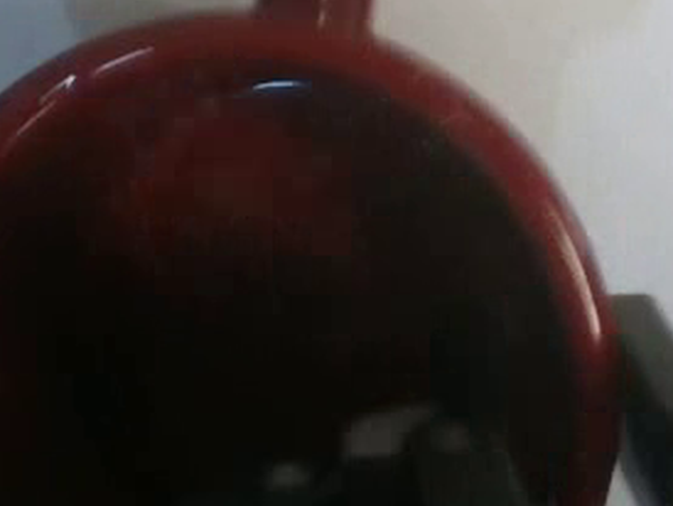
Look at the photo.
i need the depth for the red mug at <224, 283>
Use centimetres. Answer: Measured from the camera, the red mug at <224, 283> is 23.6 cm away.
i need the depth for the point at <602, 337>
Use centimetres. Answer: Measured from the camera, the point at <602, 337> is 17.0 cm away.
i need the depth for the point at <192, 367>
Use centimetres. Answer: Measured from the camera, the point at <192, 367> is 23.7 cm away.
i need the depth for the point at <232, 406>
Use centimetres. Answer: Measured from the camera, the point at <232, 406> is 23.7 cm away.
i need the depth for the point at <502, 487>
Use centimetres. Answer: Measured from the camera, the point at <502, 487> is 13.0 cm away.
